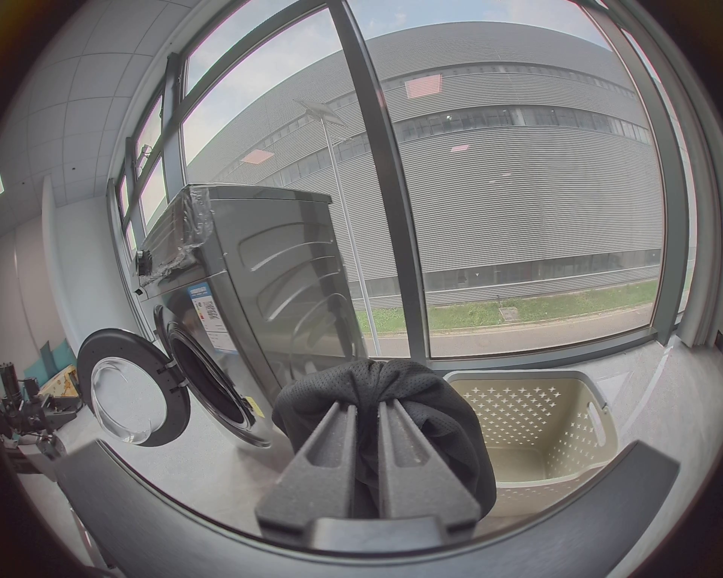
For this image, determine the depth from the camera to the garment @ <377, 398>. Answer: 7.9 cm
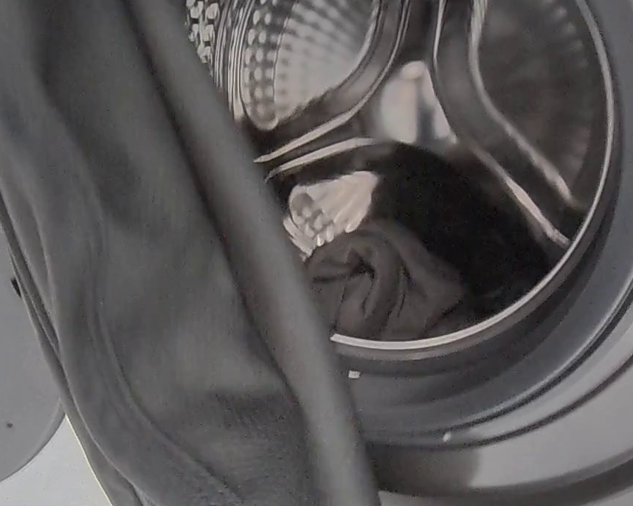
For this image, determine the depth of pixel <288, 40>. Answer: 45.9 cm
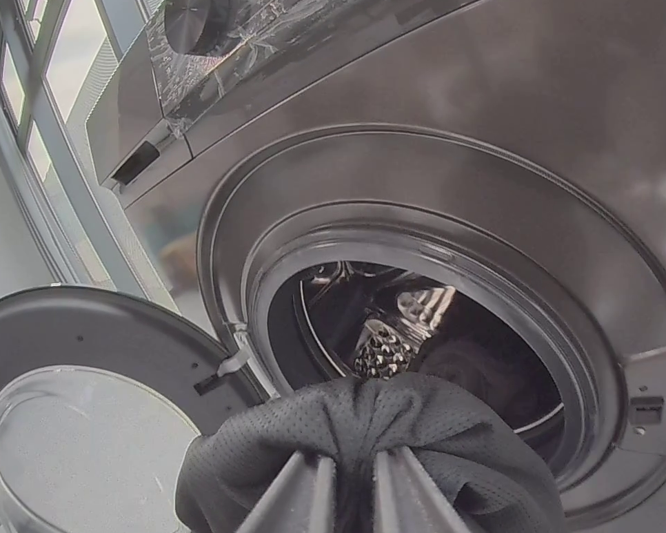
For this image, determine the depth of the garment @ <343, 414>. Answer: 7.7 cm
